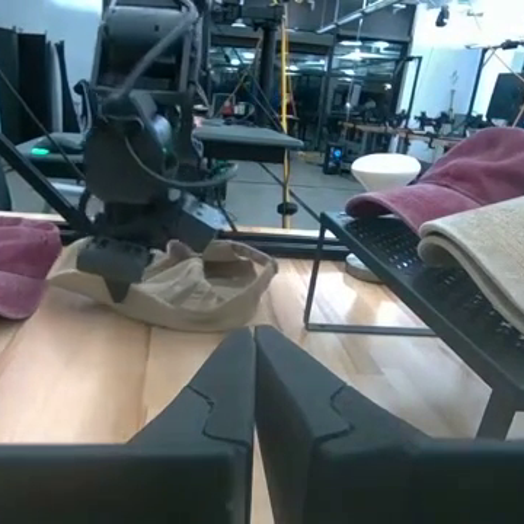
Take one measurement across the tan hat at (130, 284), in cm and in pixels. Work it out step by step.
True size ≈ 24.0 cm
Edges: (53, 284), (267, 286)
Size in pixels = √((267 - 53)² + (286 - 284)²) = 214 px
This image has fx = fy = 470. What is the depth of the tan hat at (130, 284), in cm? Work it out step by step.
Depth = focal length · true size / size in pixels = 470 · 24.0 / 214 = 52.7 cm
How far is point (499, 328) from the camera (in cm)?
26.0
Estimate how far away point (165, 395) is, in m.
0.406
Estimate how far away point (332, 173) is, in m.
4.754
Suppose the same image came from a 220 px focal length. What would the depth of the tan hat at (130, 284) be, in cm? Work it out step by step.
Depth = focal length · true size / size in pixels = 220 · 24.0 / 214 = 24.7 cm
